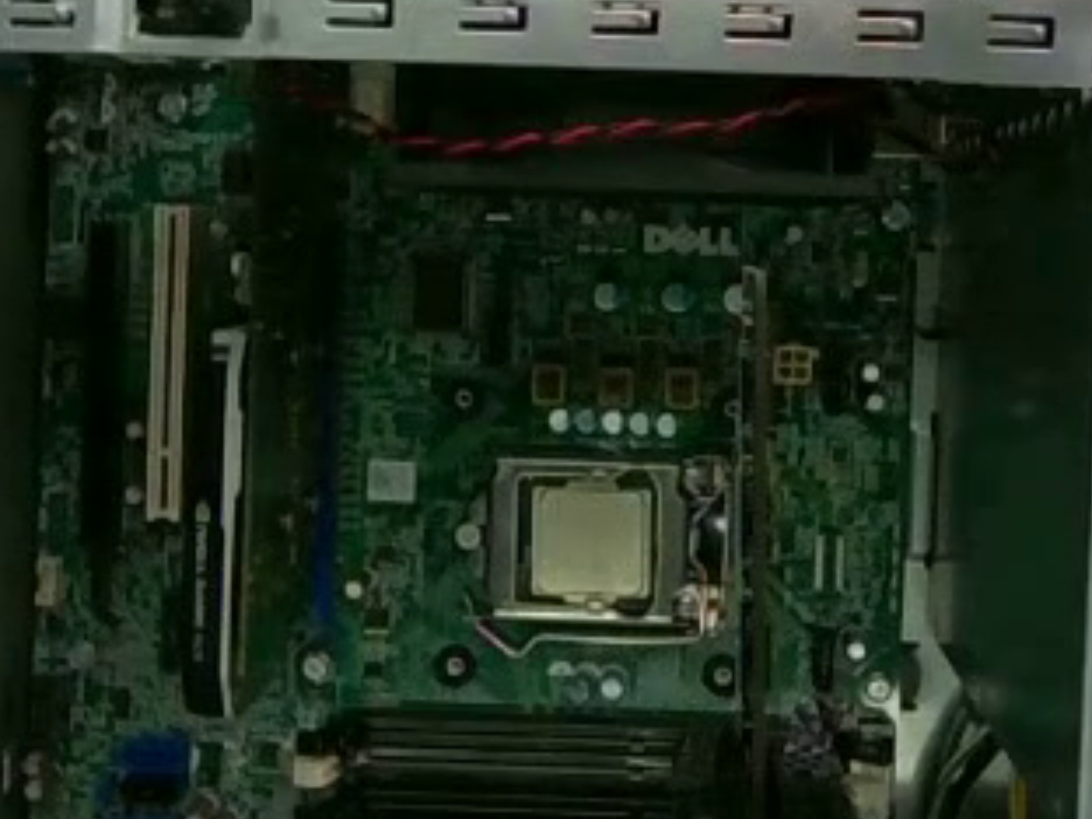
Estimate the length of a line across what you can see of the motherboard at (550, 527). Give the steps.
Real size ≈ 24.3 cm
Edges: (38, 509), (906, 541)
Size in the image = sqrt((906 - 38)^2 + (541 - 509)^2) = 869 px
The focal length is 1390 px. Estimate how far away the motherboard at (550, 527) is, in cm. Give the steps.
Depth = focal length * real size / size in the image = 1390 * 24.3 / 869 = 38.9 cm
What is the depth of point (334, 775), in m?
0.37
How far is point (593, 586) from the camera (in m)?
0.38
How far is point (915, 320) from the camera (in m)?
0.39
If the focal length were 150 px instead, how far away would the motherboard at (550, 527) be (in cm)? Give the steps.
Depth = focal length * real size / size in the image = 150 * 24.3 / 869 = 4.2 cm
